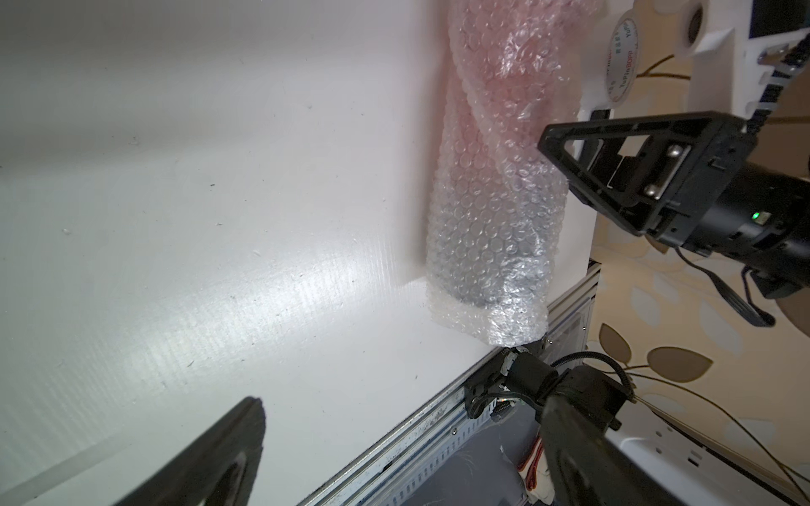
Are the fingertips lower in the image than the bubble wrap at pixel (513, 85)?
yes

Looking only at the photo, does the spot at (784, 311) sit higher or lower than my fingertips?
higher

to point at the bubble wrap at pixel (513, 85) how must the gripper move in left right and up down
right by 8.3 centimeters / up by 9.7 centimeters

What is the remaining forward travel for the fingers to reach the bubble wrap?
about 18.4 centimeters

